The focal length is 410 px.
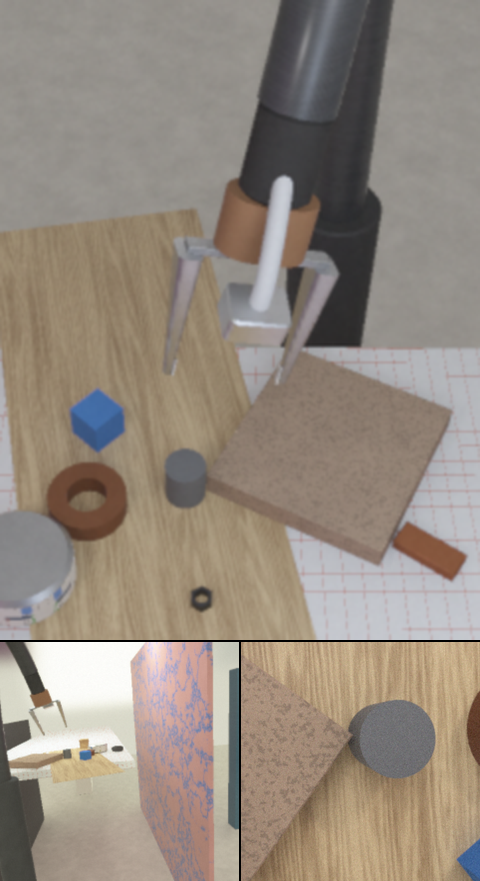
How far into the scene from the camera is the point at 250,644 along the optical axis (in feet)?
0.63

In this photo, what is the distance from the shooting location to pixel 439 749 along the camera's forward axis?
0.21 m

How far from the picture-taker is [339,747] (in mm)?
180

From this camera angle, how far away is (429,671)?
0.678 ft

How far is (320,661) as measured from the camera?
0.20 metres

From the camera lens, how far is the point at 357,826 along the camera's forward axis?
208 millimetres

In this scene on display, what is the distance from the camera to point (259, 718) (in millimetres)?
173

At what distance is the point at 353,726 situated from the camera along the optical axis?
0.623ft
